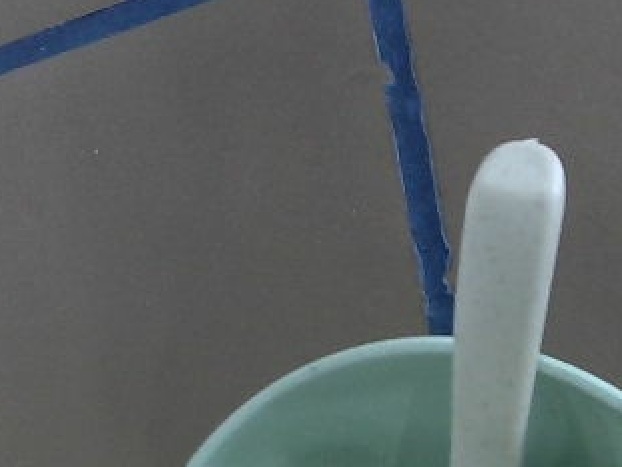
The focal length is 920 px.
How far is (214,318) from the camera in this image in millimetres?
267

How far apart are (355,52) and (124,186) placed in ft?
0.27

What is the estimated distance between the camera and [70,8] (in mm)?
302

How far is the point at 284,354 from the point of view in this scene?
10.07 inches

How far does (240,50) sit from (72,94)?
0.196 feet

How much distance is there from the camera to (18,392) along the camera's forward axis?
292mm

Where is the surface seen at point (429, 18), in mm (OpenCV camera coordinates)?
(32, -59, 249)

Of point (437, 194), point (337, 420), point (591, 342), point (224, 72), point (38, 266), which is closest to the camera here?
point (337, 420)

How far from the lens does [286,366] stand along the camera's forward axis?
25.5 centimetres

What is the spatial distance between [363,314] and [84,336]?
3.55 inches

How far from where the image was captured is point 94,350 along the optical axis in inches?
11.13

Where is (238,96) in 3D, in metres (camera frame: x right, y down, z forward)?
(-0.021, -0.040, 0.272)

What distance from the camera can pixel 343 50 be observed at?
25.9cm

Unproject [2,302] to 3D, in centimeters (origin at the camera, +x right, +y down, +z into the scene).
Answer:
(-9.5, 2.1, 30.0)

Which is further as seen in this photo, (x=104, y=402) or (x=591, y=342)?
(x=104, y=402)

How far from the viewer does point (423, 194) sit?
244 millimetres

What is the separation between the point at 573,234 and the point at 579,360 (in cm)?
3.1

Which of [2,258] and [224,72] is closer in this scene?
[224,72]

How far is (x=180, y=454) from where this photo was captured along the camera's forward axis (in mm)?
266

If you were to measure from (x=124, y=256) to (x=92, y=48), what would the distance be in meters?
0.07

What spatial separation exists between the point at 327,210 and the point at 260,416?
0.254ft

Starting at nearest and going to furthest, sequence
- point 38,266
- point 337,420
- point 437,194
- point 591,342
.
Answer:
point 337,420, point 591,342, point 437,194, point 38,266

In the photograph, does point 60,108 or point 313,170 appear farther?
point 60,108
